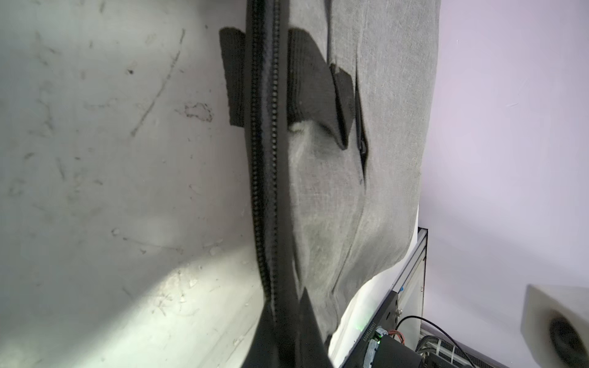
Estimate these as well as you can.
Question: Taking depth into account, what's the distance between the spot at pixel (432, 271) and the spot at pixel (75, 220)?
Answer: The estimated distance from the spot at pixel (75, 220) to the spot at pixel (432, 271) is 64.2 centimetres.

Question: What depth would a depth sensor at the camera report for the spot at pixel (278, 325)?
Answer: Relative to the camera, the spot at pixel (278, 325) sits at a depth of 6.9 centimetres.

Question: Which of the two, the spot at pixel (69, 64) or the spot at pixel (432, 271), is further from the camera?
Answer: Comparing the spot at pixel (432, 271) and the spot at pixel (69, 64), the more distant object is the spot at pixel (432, 271).

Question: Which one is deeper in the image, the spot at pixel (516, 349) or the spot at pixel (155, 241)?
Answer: Given the spot at pixel (155, 241) and the spot at pixel (516, 349), the farther one from the lens is the spot at pixel (516, 349).

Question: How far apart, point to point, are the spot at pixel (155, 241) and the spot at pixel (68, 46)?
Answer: The spot at pixel (155, 241) and the spot at pixel (68, 46) sit about 7.7 centimetres from each other.

